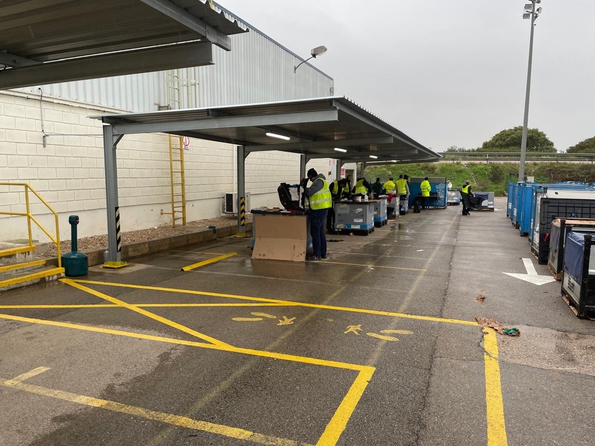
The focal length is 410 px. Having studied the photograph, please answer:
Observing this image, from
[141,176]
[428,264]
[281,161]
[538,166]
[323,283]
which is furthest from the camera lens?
[538,166]

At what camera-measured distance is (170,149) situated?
44.9ft

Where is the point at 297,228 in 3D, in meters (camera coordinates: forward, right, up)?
(10.35, -0.01, -0.14)

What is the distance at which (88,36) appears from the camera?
470cm

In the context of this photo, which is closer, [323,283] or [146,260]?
[323,283]

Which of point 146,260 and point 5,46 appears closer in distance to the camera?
point 5,46

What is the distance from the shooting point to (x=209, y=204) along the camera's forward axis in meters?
16.1

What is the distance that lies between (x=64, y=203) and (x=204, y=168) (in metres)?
5.98

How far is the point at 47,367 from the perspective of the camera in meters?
4.32

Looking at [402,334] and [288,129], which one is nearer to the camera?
[402,334]

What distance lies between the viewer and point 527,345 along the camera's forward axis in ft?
16.3

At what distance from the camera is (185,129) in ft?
30.5

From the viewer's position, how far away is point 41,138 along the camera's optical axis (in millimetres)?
9770

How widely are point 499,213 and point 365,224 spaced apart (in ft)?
42.9

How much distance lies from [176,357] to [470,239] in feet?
38.5

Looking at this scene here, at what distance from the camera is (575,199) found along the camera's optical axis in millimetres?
9369

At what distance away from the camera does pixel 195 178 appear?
15.2 meters

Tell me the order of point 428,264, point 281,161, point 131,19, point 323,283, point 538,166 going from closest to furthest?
point 131,19
point 323,283
point 428,264
point 281,161
point 538,166

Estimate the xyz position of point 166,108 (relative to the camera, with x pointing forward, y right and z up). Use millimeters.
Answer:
(13688, -4457, 3878)

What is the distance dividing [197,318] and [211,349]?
1.18 metres

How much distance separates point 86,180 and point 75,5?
8039mm

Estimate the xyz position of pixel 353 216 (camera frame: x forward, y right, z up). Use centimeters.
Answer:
(1471, 202, 24)

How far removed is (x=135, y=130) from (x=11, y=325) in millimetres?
5042
